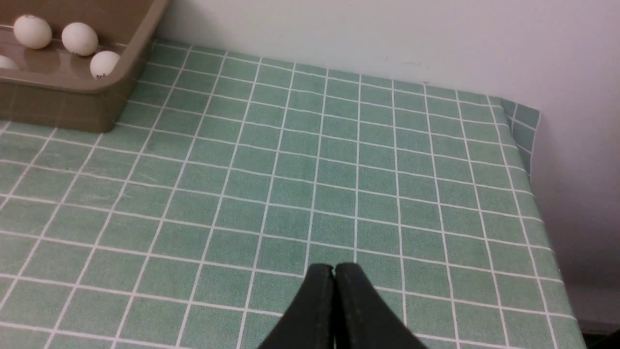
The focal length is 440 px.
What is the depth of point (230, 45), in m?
0.626
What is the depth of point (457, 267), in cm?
45.0
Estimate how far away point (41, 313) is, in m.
0.354
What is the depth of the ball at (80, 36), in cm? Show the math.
Actual span: about 3.9 cm
Edges: (74, 53), (85, 24)
Span in pixels = sqrt((85 - 74)^2 + (53 - 24)^2) = 31 px
Depth = focal length * actual span / span in pixels = 440 * 3.9 / 31 = 55.4 cm
